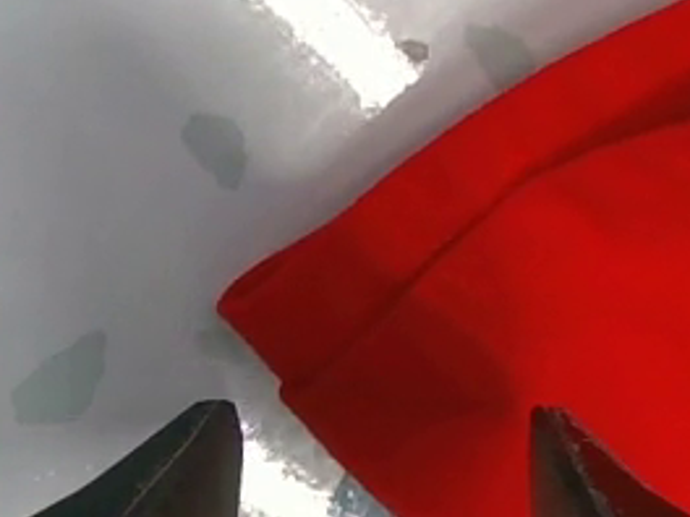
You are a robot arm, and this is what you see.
estimated depth of pixel (103, 100) - 14 cm
pixel (50, 471) camera range - 15 cm
pixel (552, 50) camera distance - 15 cm
pixel (620, 421) range from camera - 17 cm
3D dist pixel (50, 471) to pixel (552, 251) - 8 cm
pixel (424, 515) distance from lens - 17 cm
